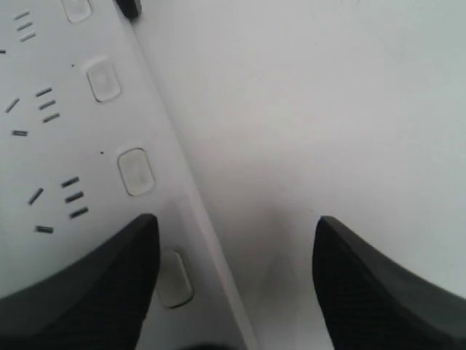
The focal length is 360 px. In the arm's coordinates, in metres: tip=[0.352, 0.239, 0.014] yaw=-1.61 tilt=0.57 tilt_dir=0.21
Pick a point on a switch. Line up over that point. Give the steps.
Switch: pixel (175, 278)
Where the gripper would land: (244, 255)
Offset right in the picture ≈ -0.021 m
Offset up in the picture ≈ -0.007 m
Picture right, in the arm's axes = (cos(yaw), sin(yaw)) = (cos(-1.61), sin(-1.61)) = (-0.039, -0.999)
Picture up, in the arm's axes = (-sin(yaw), cos(yaw)) = (0.999, -0.039)
Move = offset right * picture right + offset up * picture up = -0.021 * (-0.039, -0.999) + (-0.007) * (0.999, -0.039) = (-0.006, 0.021) m
Goal = tip + move = (0.352, 0.239) + (-0.006, 0.021) = (0.346, 0.260) m
Length of the move = sqrt((-0.006)^2 + 0.021^2) = 0.022 m
Already lined up (within 0.02 m)? 0.022 >= 0.02, so no
